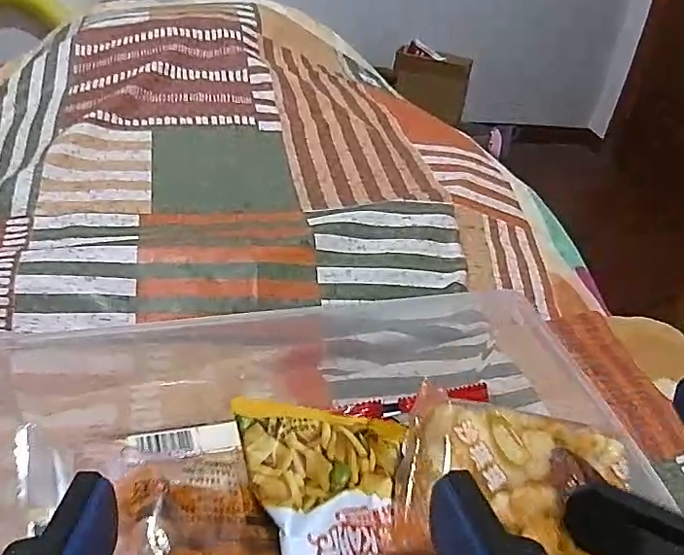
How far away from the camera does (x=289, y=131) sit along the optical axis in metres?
0.507

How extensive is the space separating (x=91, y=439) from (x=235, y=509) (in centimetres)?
13.9

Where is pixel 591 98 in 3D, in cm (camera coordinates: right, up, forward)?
(103.6, 74.8, 224.9)

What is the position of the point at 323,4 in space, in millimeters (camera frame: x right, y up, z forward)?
(-36, 763, 1546)

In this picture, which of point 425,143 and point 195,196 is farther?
point 425,143

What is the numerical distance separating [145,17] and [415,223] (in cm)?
38.3

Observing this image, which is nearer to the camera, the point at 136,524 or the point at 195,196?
the point at 136,524

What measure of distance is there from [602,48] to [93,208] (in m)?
2.257

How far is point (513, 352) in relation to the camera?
0.377 m

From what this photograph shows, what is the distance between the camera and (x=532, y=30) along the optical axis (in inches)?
74.85

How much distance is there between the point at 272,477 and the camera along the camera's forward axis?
16.6cm

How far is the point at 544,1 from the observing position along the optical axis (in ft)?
6.025

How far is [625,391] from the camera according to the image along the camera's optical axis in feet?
1.161

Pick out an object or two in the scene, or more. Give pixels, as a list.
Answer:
- clear bin [558,350]

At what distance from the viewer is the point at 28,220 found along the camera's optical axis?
376mm

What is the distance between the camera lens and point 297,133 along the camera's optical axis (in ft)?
1.674

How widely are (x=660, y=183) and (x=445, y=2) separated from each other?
3.436 feet

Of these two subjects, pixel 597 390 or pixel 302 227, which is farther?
pixel 302 227
